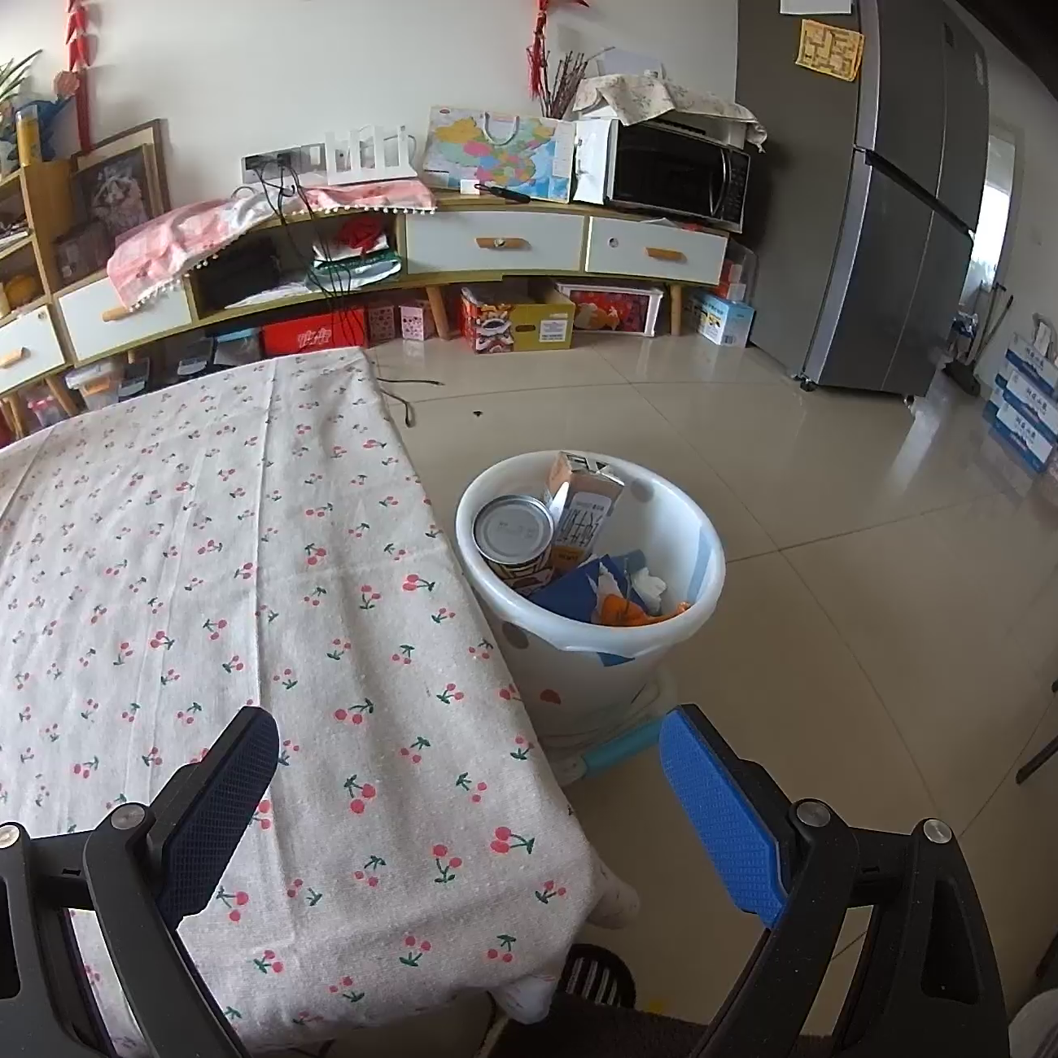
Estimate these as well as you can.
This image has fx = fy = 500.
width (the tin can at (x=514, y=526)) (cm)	5.1
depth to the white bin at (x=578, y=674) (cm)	31.4
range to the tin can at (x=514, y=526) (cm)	31.5
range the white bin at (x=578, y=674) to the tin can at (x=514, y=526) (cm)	10.3
